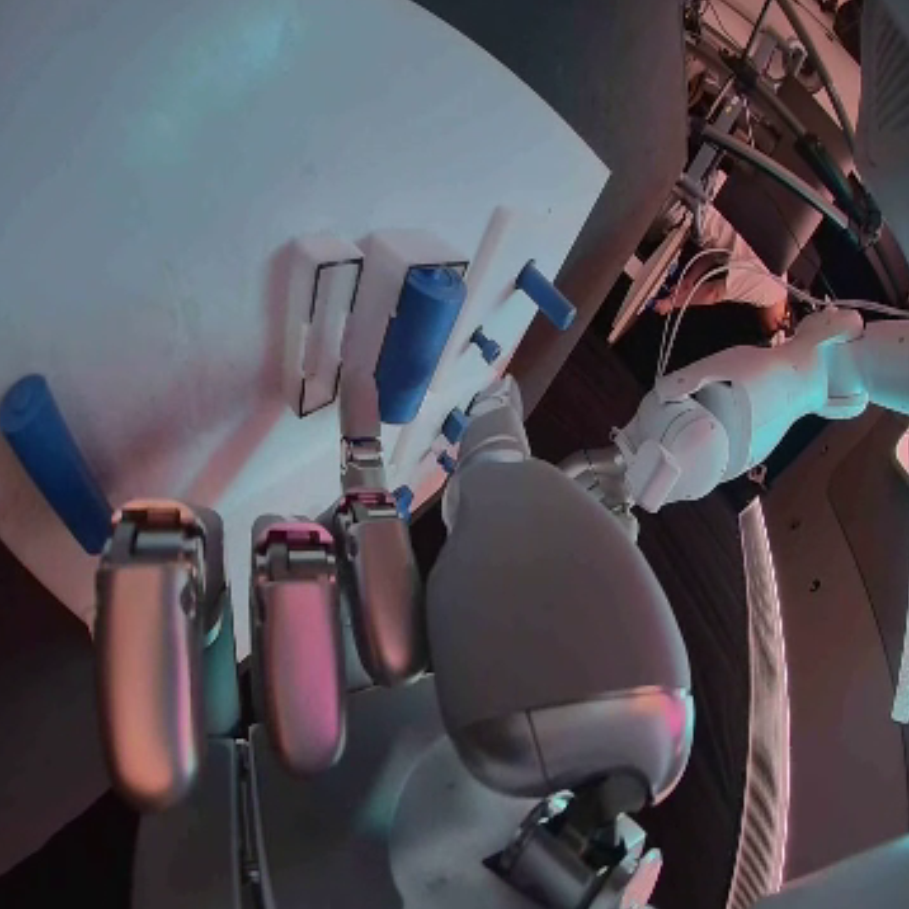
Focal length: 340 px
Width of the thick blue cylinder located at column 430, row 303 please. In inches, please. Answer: 0.9 inches
